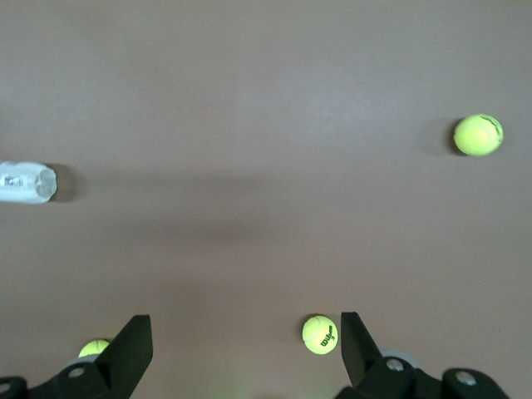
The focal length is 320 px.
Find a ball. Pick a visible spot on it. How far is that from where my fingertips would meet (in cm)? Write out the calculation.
Where the fingertips would meet: pixel (246, 317), depth ≈ 16.4 cm
Ball: pixel (477, 137), depth ≈ 51.2 cm
Forward = object depth − fingertip depth = 51.2 − 16.4 = 34.8 cm
Right of the fingertips ≈ 34.7 cm
Down from the fingertips ≈ -16.1 cm
Straight-line distance = √(forward² + right² + down²) = √(34.8² + 34.7² + (-16.1)²) = 51.7 cm
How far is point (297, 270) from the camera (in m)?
0.630
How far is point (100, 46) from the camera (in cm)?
56.3
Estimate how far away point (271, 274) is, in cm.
63.4
